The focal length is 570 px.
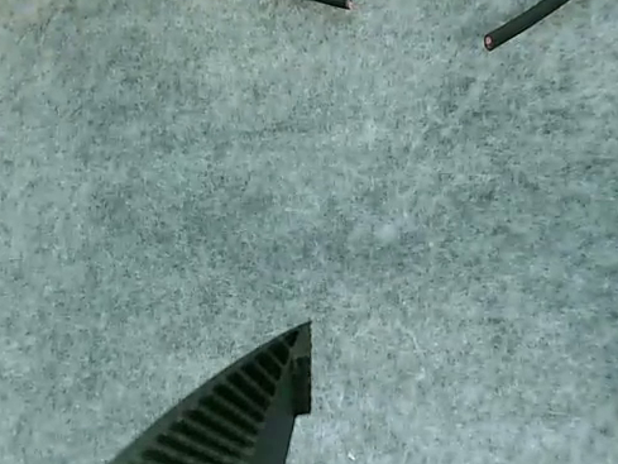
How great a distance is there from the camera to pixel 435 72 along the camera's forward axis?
0.192m

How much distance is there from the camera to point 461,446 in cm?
17.8

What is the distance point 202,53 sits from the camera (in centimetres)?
22.1

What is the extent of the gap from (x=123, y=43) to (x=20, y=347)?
12.8 centimetres

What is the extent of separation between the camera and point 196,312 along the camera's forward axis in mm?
213

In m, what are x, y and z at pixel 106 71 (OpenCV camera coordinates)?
(-0.080, -0.063, 0.233)

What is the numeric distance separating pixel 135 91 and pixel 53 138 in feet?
0.135

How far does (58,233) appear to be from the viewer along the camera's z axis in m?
0.235

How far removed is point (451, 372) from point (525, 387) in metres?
0.023

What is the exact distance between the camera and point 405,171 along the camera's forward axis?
7.56 inches

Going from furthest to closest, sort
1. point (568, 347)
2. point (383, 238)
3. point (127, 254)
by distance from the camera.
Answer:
1. point (127, 254)
2. point (383, 238)
3. point (568, 347)

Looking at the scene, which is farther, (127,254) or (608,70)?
(127,254)

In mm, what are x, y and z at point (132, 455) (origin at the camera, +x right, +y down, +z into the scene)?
(-27, 34, 88)

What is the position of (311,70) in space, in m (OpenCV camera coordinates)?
(0.001, -0.057, 0.206)

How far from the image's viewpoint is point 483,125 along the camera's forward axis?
0.185 meters

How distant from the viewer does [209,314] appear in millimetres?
211

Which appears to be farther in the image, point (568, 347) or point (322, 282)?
point (322, 282)

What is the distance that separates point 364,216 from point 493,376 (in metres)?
0.067

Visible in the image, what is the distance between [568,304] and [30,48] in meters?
0.230

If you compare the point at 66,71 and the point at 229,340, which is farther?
the point at 66,71

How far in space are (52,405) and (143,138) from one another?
0.111 metres

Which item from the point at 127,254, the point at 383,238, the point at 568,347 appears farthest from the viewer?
the point at 127,254

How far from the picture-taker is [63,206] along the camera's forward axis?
0.235 metres
